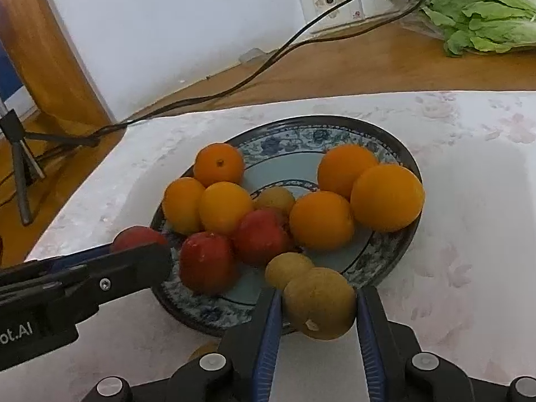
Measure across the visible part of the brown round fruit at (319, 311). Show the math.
Physical size ≈ 2.6 cm
Edges: (319, 267), (319, 339)
Apparent size = 339 - 267 = 72 px
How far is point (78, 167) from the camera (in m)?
0.396
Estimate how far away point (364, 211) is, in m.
0.167
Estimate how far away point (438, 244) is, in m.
0.178
